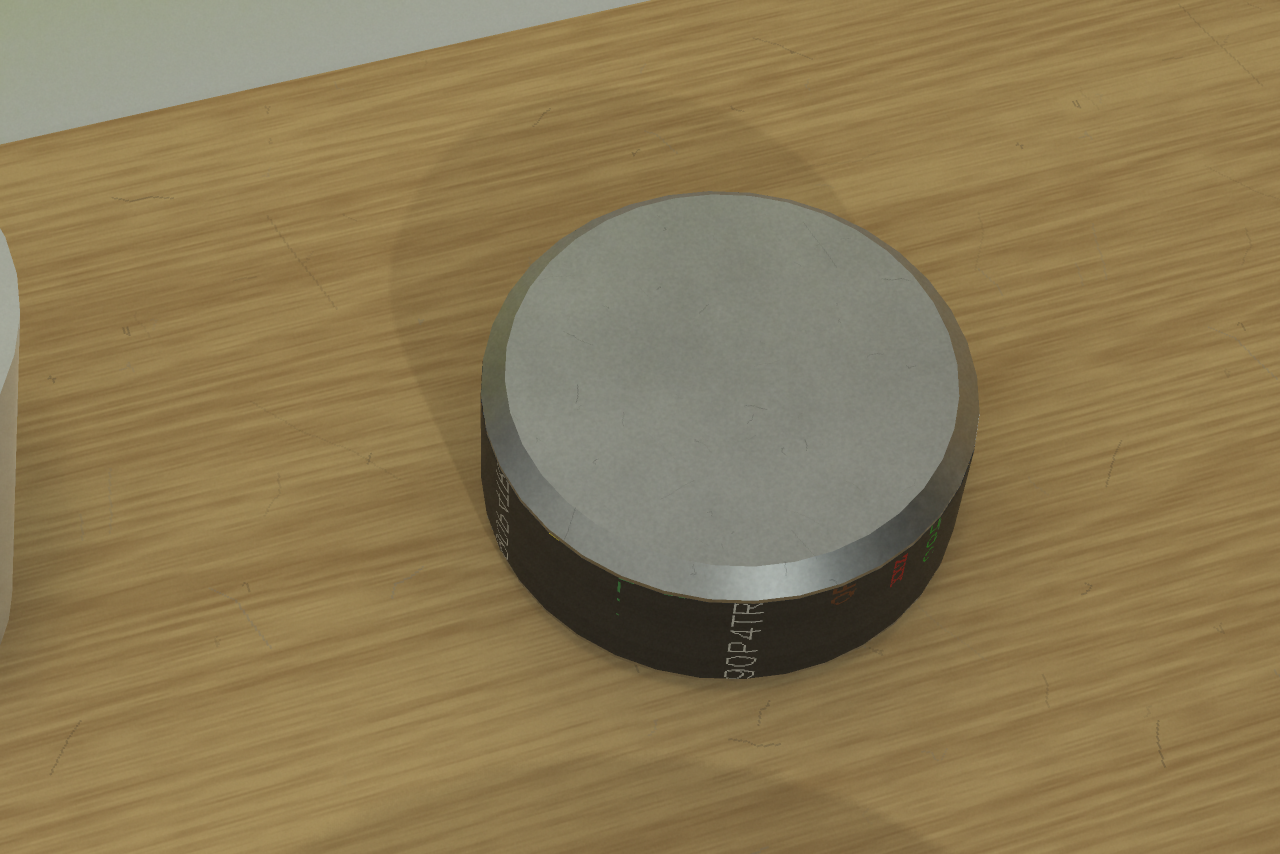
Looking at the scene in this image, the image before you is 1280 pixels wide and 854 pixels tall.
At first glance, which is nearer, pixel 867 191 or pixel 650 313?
pixel 650 313

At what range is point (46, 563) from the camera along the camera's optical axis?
0.472 metres

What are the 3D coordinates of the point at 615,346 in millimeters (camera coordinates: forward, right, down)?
(460, -4, -14)

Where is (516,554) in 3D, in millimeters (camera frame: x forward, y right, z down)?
(463, -21, 22)

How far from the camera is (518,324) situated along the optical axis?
0.462m

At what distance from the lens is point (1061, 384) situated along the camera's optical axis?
0.503 meters

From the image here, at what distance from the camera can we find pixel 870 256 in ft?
1.554

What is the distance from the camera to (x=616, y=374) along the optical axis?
45.7 centimetres

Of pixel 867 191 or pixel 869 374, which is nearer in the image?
pixel 869 374

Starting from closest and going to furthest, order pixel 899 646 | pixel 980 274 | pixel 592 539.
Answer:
1. pixel 592 539
2. pixel 899 646
3. pixel 980 274

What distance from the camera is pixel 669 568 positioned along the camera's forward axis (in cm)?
43.8

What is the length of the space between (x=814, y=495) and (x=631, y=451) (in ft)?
0.102

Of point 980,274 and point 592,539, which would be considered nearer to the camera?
point 592,539

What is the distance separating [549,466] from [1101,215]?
0.140m

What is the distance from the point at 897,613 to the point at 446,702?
0.079 metres

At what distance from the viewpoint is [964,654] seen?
1.542 ft

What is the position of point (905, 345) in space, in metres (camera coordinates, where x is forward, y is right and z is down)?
(0.463, 0.045, -0.014)

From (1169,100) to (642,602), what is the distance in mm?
173

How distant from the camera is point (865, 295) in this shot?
469 mm

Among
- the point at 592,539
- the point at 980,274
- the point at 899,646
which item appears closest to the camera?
the point at 592,539

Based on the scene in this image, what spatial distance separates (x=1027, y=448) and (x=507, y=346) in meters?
0.101

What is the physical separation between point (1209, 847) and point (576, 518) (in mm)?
119

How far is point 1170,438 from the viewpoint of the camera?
49.7 centimetres
